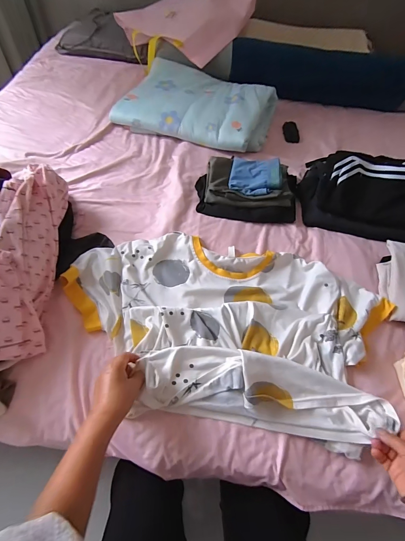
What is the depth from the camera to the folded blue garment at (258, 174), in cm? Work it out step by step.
Opposite edges: (229, 177), (282, 177)
True span across the line of sight ≈ 14.9 cm
Span in pixels = 282 - 229 = 53 px
Focal length ≈ 290 px
Depth = focal length · true span / span in pixels = 290 · 14.9 / 53 = 81.5 cm
